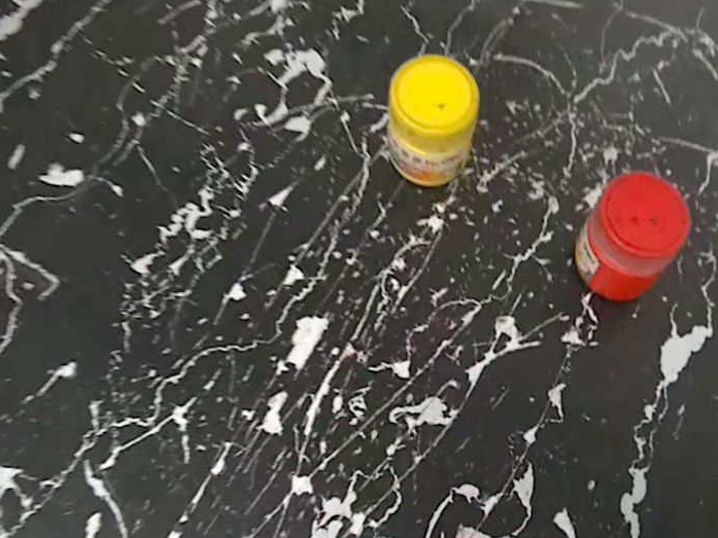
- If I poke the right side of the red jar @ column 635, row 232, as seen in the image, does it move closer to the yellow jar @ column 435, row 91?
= yes
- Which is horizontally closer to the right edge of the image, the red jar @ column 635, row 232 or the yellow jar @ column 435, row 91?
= the red jar
